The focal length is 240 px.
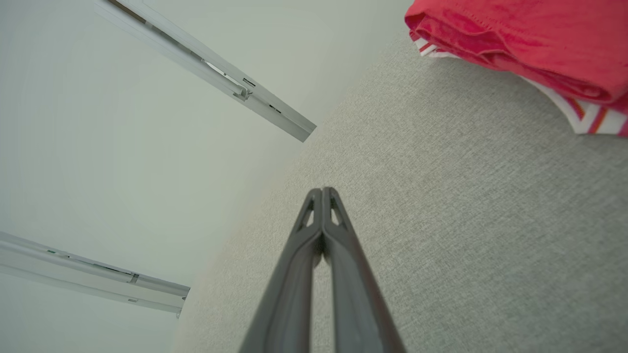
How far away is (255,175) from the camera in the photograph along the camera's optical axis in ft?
2.816

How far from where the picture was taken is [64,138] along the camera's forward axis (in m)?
0.699

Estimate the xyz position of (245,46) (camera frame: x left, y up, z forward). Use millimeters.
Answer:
(169, 327, 615)

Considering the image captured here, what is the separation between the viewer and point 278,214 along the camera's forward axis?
354 millimetres

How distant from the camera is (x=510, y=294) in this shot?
0.386 feet

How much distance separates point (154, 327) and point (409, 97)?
1.369 m

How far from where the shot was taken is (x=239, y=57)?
0.629 metres

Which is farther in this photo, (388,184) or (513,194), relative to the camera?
(388,184)

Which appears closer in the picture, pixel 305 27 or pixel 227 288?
pixel 227 288

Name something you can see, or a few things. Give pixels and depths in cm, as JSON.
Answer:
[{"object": "garment", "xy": [529, 44], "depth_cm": 12.0}]

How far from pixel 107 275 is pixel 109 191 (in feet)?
1.721

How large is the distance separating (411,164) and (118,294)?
1.380 meters

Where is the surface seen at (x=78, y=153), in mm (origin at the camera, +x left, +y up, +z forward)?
(730, 66, 733)

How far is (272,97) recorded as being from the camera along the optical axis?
0.697m

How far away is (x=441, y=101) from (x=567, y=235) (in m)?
0.135

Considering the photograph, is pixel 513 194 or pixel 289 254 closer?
pixel 289 254

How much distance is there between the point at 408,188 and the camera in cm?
19.3

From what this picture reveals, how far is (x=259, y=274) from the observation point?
31.2 centimetres
